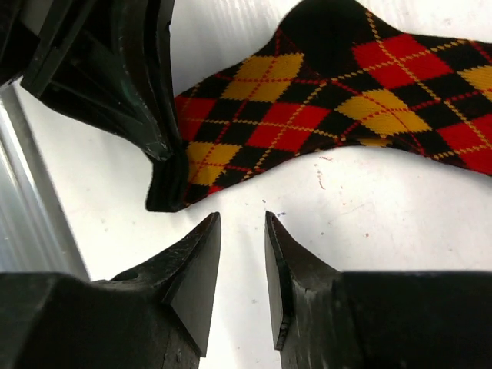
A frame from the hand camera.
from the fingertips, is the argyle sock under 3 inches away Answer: No
